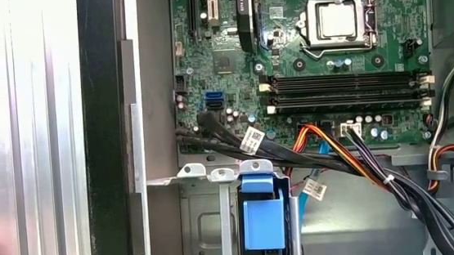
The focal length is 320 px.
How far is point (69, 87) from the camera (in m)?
0.330
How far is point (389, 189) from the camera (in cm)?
25.6
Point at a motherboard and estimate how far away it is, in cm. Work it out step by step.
Pixel: (280, 51)
Edges: (174, 58), (429, 58)
Size in pixels = 429 - 174 = 255 px
Real size ~ 24.4 cm
Depth = focal length * real size / size in pixels = 320 * 24.4 / 255 = 30.6 cm
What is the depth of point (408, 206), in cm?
25.6
